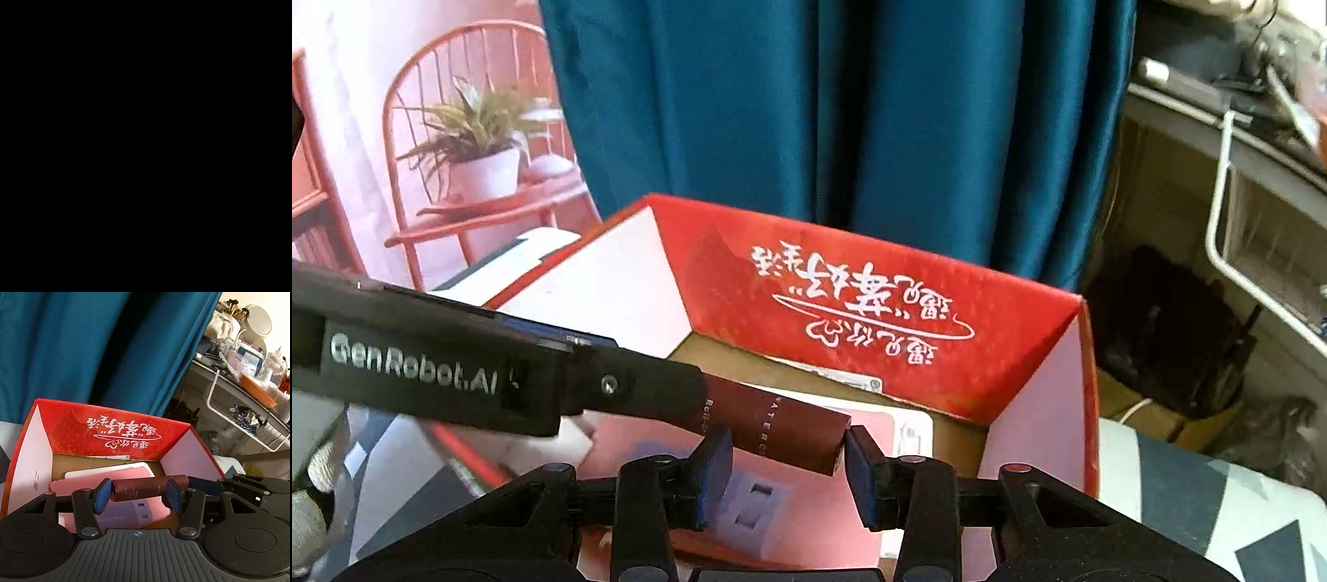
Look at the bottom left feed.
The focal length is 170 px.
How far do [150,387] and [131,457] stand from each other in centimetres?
15.6

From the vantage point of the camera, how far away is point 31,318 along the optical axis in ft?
0.547

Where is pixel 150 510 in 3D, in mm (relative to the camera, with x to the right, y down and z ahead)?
(10, 107, 229)

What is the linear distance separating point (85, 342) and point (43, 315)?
89mm

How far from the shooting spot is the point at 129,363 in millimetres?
303

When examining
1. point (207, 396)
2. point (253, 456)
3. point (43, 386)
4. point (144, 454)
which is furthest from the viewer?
point (253, 456)

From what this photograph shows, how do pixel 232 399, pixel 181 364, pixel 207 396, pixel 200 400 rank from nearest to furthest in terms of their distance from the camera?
1. pixel 181 364
2. pixel 207 396
3. pixel 232 399
4. pixel 200 400

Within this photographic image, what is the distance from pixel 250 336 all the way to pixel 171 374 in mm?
697

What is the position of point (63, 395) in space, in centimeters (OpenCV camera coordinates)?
(-16.0, -8.4, 29.5)

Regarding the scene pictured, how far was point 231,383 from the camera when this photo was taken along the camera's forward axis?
1.406ft

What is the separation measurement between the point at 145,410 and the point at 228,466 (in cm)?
37.4

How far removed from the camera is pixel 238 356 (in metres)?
0.532

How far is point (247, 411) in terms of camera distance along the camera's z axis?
1.719 ft

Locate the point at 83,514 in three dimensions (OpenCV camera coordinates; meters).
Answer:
(-0.030, 0.038, 0.071)

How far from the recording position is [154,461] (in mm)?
386

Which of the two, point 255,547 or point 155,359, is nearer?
point 255,547

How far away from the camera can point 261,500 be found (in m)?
0.131

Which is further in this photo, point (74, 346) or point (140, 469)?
point (140, 469)

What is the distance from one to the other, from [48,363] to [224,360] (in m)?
0.542

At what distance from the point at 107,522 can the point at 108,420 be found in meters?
0.164

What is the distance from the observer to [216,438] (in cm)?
110.9

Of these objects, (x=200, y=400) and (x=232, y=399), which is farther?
(x=200, y=400)

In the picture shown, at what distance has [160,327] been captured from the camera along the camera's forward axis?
257 millimetres
